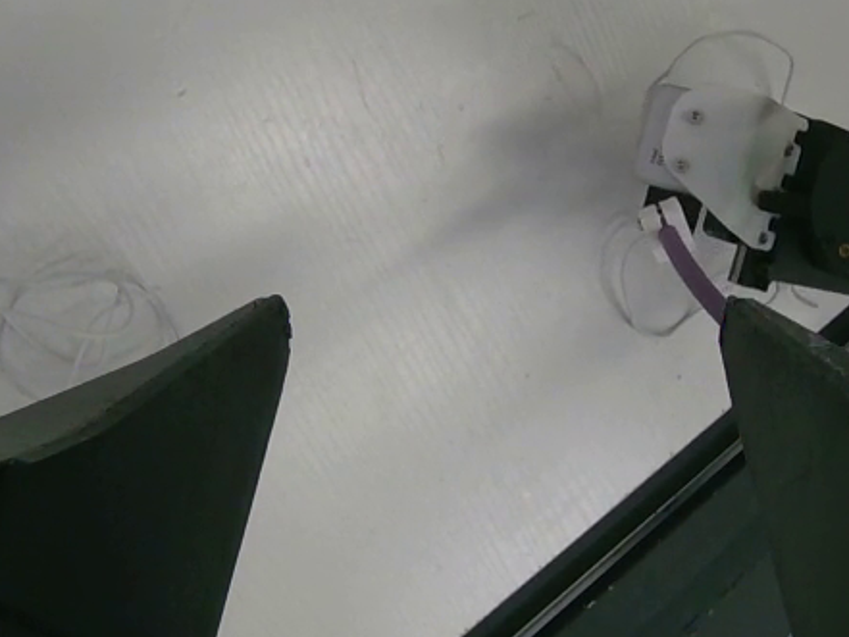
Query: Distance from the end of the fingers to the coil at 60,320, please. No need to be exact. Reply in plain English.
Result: 23 centimeters in a straight line.
